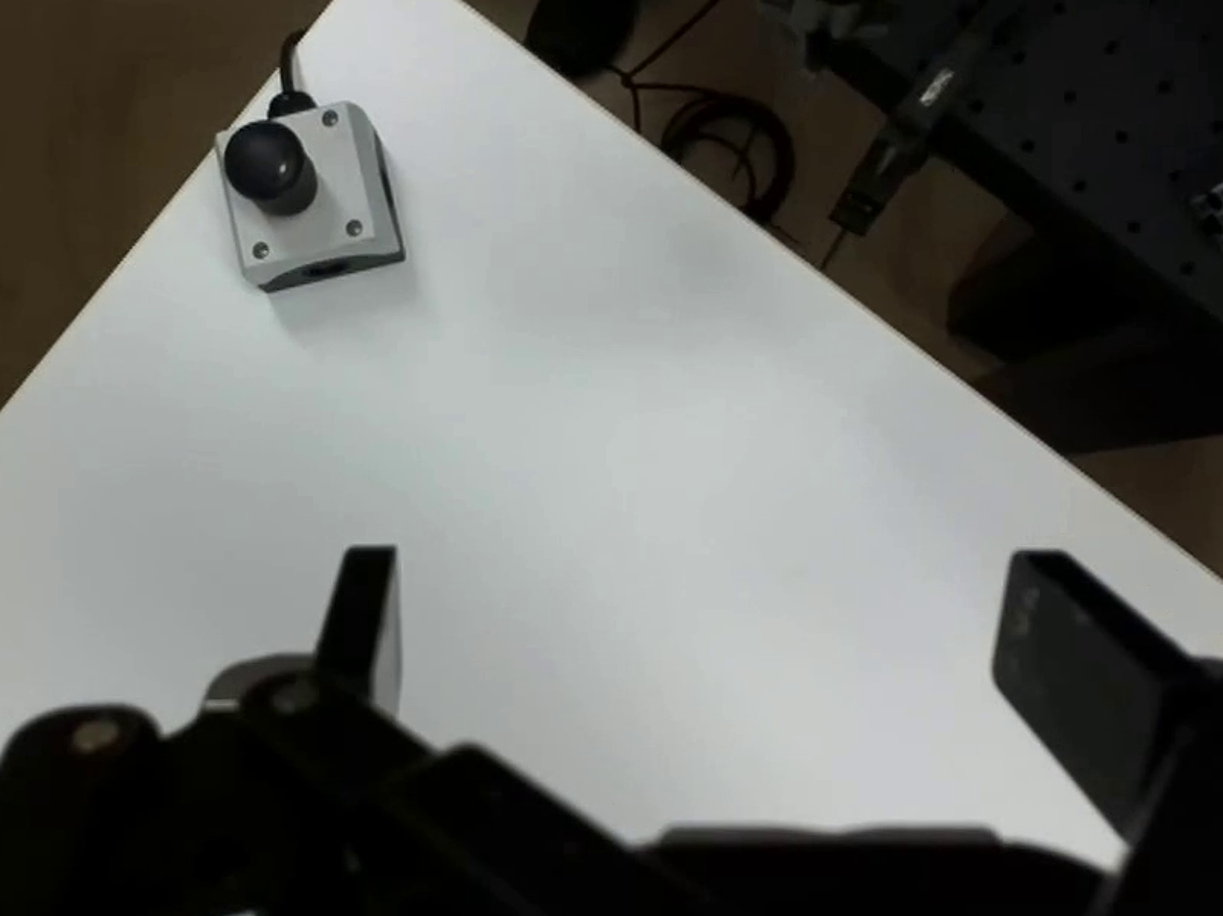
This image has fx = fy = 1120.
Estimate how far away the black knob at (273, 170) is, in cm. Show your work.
Physical size ≈ 4.7 cm
Edges: (235, 132), (307, 204)
Apparent size = √((307 - 235)² + (204 - 132)²) = 102 px
Depth = focal length · physical size / apparent size = 1120 · 4.7 / 102 = 51.6 cm
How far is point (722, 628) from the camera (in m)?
0.579
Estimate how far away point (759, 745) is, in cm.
57.4
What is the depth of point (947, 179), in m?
1.368
